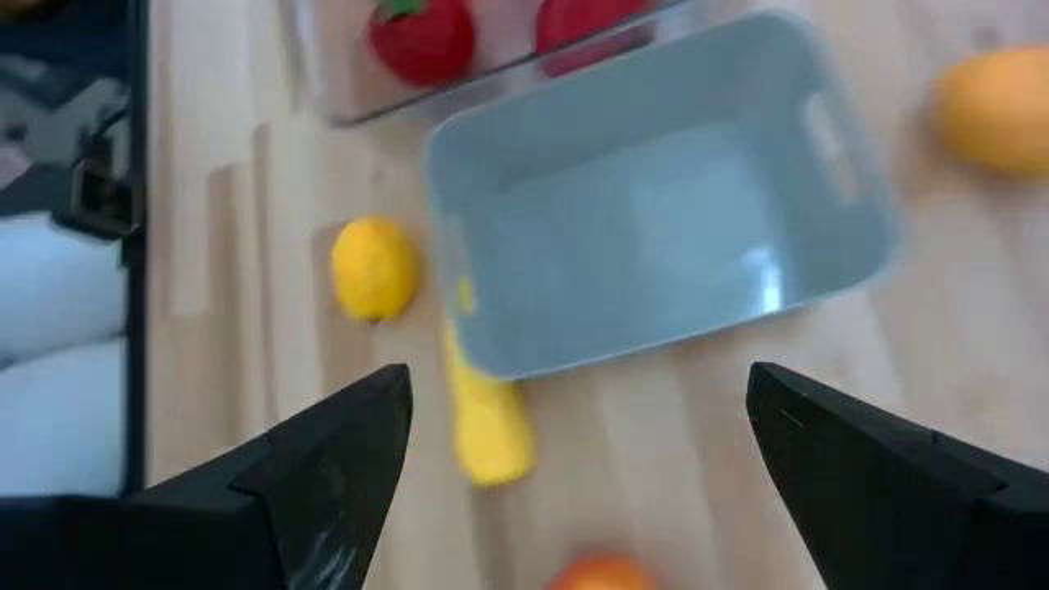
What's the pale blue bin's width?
about 199 mm
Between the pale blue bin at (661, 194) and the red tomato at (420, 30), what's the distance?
about 174 mm
